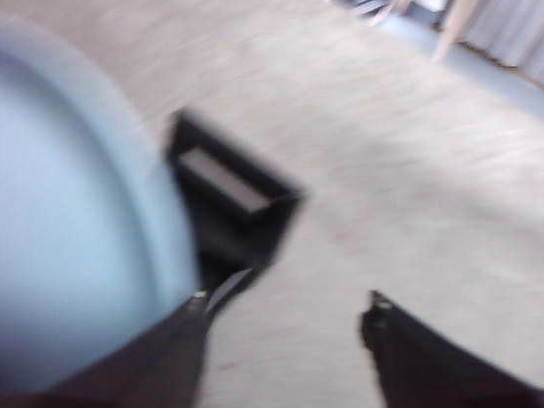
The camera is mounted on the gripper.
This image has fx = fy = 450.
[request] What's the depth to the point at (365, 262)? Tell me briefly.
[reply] I'd estimate 391 mm.
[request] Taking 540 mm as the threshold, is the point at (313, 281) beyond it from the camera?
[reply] nope
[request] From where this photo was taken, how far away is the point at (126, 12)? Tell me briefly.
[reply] 585 mm, roughly.
